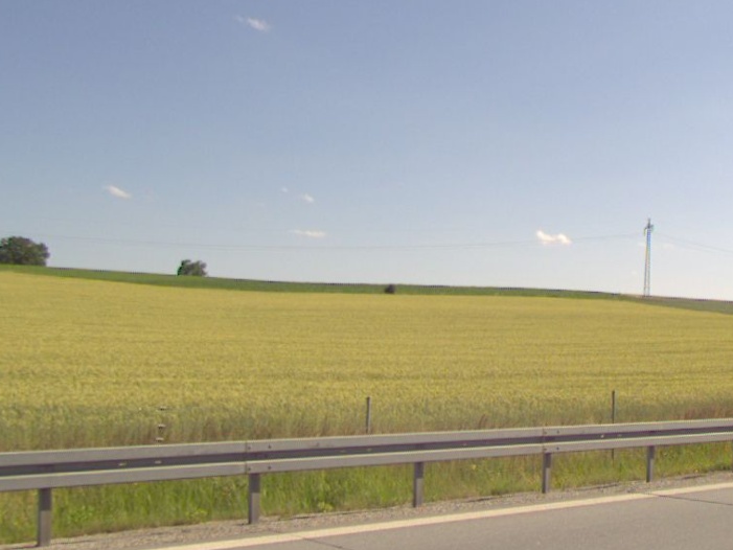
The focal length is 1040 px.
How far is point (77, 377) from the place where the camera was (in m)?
33.1

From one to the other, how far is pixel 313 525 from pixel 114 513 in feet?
8.07

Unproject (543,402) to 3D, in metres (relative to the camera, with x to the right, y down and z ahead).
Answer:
(6.14, 4.21, 35.26)

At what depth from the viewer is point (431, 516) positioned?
10.1 meters

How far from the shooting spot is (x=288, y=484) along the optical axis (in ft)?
40.4

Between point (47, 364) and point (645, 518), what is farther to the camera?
point (47, 364)

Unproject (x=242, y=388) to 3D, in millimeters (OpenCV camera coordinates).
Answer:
(-3832, 3431, 32757)

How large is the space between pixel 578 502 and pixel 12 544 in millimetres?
5659

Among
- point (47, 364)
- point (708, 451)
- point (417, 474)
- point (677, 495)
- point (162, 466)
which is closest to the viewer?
point (162, 466)

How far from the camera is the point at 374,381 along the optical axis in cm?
3903

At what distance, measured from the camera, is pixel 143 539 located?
9.03 m

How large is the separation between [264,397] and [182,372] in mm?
7528

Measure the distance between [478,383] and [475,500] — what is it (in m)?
28.3

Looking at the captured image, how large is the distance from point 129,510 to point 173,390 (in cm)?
1925

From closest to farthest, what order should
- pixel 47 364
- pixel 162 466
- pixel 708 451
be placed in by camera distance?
pixel 162 466 < pixel 708 451 < pixel 47 364

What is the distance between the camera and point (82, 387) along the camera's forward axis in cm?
3051

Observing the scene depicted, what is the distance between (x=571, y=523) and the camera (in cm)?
955

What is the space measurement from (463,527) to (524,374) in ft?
120

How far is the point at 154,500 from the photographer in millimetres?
11370

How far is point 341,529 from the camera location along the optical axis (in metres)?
9.30

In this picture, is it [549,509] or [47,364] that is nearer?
[549,509]

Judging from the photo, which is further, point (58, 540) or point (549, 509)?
point (549, 509)

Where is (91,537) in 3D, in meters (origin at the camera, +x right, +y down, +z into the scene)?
(-2.45, 2.28, 9.48)
